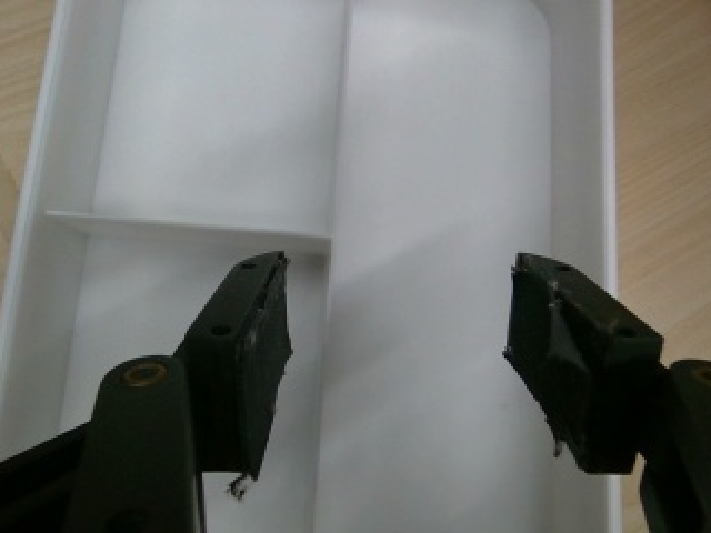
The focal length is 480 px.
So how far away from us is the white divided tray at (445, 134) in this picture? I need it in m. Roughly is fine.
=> Around 0.17 metres
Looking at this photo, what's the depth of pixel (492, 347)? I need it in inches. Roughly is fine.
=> Around 6 inches
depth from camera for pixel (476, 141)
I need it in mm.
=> Around 170 millimetres
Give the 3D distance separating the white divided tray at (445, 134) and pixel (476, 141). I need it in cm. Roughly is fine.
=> Around 1 centimetre
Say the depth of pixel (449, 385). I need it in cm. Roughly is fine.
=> Around 16 centimetres
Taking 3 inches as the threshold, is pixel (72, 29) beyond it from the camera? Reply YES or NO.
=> YES
